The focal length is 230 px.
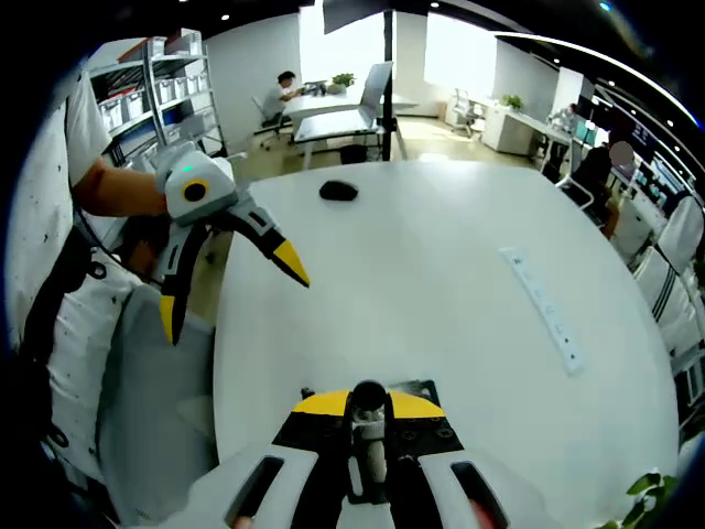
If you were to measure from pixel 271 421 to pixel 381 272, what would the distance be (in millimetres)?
296

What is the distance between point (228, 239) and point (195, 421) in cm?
162.3

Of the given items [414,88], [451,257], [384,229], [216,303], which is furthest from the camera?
[414,88]

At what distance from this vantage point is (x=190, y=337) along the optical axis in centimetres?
29.1

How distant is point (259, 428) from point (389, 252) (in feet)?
1.201

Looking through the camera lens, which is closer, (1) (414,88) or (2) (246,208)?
(2) (246,208)

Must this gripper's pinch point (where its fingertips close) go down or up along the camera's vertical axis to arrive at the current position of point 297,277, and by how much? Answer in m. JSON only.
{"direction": "up", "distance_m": 0.067}

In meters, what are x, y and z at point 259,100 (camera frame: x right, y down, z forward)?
(-1.427, -2.480, 2.229)

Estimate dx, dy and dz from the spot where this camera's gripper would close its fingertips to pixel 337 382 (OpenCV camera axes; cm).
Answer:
(-4.0, 7.2, 16.7)

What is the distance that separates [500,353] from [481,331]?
49 mm

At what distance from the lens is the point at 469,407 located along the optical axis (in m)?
0.266

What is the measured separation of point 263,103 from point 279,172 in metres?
1.272

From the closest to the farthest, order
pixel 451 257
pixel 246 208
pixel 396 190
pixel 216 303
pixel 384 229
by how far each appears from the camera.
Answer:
pixel 246 208, pixel 451 257, pixel 384 229, pixel 396 190, pixel 216 303

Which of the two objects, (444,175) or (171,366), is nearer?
(171,366)

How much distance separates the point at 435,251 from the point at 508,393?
29.1cm

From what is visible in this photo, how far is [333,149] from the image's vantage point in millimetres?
2572

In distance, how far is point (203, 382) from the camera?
0.283 metres

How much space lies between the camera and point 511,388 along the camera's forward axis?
10.81 inches

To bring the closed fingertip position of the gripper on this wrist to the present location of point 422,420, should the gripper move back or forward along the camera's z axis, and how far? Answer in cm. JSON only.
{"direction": "back", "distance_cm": 4.8}

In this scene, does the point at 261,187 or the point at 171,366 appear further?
the point at 261,187

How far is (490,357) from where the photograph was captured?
0.308 meters

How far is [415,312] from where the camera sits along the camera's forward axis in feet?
1.176

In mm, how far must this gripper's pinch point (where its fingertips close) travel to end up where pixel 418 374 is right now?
198

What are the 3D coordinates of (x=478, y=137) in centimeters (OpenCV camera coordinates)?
(209.1, -266.6, 330.6)

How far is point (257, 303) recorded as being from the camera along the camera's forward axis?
0.367 m

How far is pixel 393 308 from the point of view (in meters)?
0.364

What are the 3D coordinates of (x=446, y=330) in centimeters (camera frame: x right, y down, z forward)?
(12.6, 7.2, 33.9)
